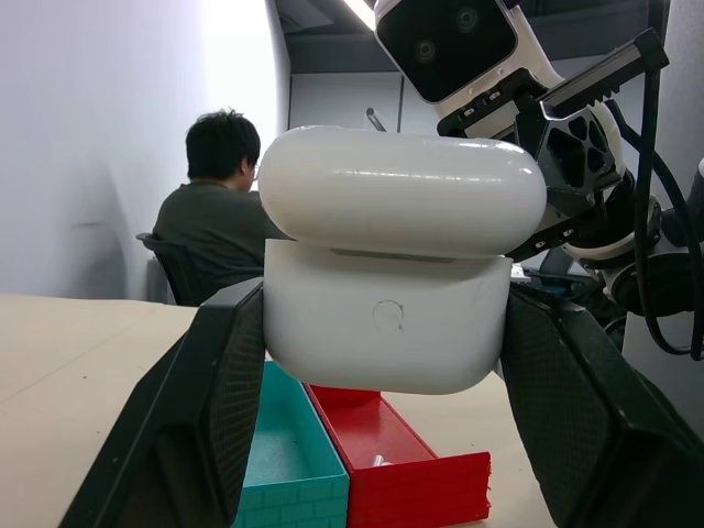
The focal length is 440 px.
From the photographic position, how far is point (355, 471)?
0.718ft

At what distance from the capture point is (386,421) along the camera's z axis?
34.8 centimetres

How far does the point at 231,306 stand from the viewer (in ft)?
0.263

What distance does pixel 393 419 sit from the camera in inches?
13.88

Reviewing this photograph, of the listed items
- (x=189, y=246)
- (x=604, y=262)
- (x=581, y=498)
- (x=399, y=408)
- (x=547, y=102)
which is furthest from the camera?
(x=189, y=246)

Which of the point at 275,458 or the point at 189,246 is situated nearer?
the point at 275,458

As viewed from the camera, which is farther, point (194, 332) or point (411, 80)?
point (411, 80)

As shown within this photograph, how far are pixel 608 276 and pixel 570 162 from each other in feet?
0.537

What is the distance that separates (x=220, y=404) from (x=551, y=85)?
0.548ft

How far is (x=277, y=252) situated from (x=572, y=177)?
10.9 cm

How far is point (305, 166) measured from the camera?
0.075m

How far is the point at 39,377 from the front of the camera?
38.2cm

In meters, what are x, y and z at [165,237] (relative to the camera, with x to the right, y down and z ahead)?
(-0.431, -0.071, 1.014)

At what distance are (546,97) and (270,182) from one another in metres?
0.120

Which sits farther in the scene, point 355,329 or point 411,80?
point 411,80

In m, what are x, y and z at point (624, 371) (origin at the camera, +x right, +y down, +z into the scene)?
(0.041, 0.015, 0.062)

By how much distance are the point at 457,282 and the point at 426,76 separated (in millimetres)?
119

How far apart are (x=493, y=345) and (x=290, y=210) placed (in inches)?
1.92

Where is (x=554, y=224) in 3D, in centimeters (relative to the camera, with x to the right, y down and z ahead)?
(9.1, -1.9, 18.8)

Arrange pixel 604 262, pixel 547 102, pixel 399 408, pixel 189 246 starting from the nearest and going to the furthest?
pixel 547 102 < pixel 604 262 < pixel 399 408 < pixel 189 246

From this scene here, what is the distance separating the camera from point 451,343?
0.280 ft

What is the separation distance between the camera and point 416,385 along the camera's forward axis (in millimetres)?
88

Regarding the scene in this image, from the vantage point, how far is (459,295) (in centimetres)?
8.5
